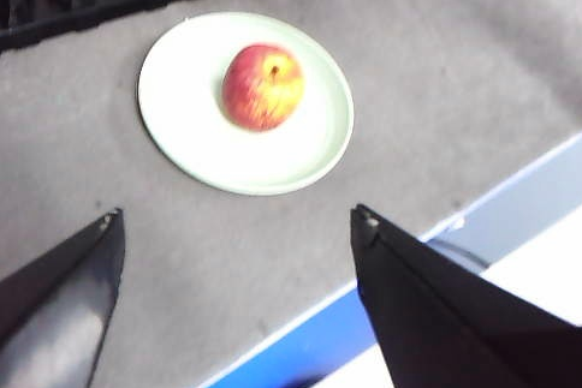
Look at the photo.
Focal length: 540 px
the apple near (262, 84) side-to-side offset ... 2.0 centimetres right
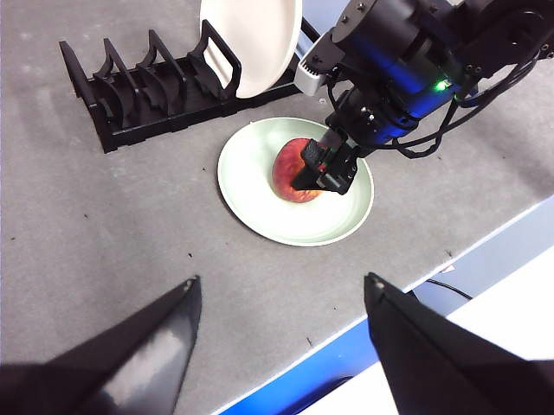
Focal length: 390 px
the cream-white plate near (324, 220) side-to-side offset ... 5.0 centimetres right
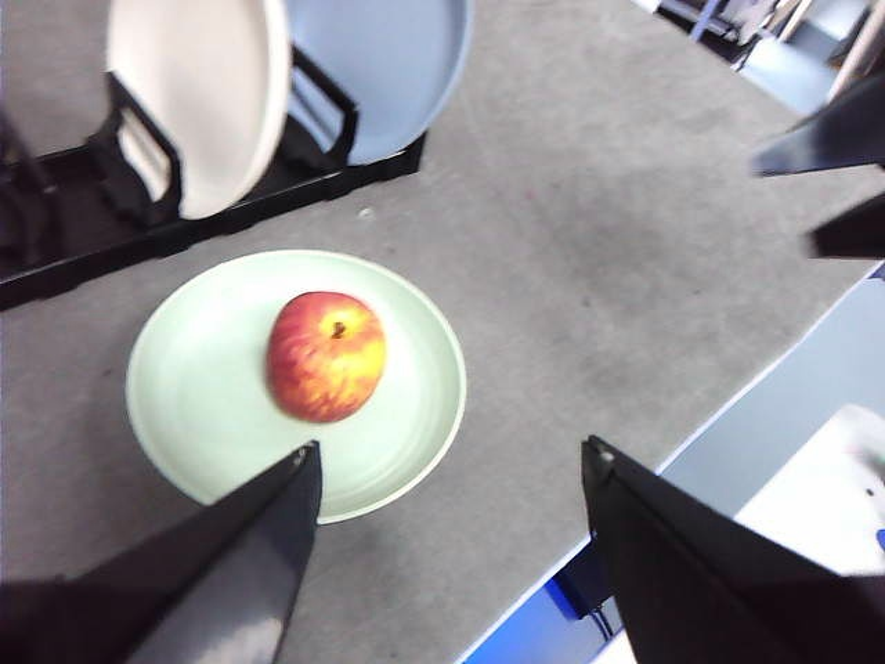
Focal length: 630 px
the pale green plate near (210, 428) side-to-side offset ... 14.4 centimetres left
